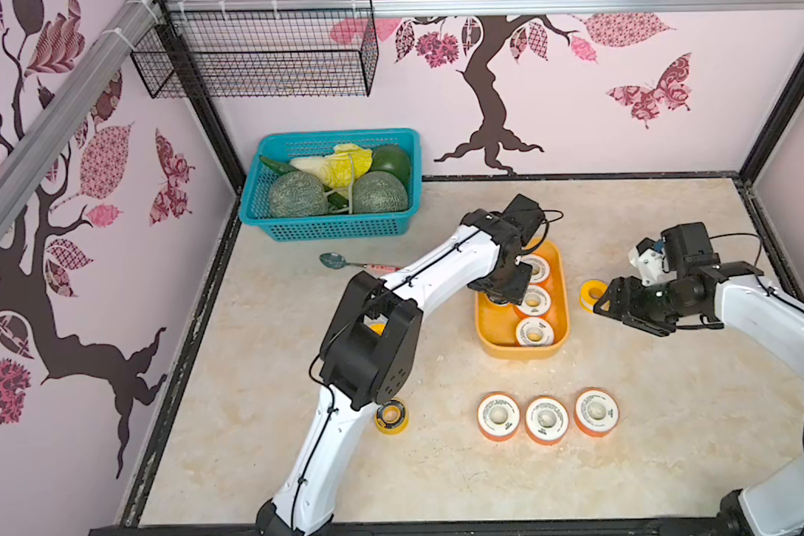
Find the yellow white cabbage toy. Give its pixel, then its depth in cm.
(339, 169), 112.8 cm
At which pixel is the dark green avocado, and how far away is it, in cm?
(385, 157), 114.9 cm
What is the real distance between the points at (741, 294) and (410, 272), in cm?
38.6
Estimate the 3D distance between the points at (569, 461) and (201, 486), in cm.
57.0
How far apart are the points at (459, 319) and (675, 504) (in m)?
0.454
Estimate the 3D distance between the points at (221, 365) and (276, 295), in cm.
15.9
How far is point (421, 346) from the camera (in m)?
0.970
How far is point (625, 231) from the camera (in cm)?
114.6
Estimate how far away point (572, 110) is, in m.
1.165
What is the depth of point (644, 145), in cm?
121.4
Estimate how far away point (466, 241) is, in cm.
69.8
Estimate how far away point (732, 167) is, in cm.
124.9
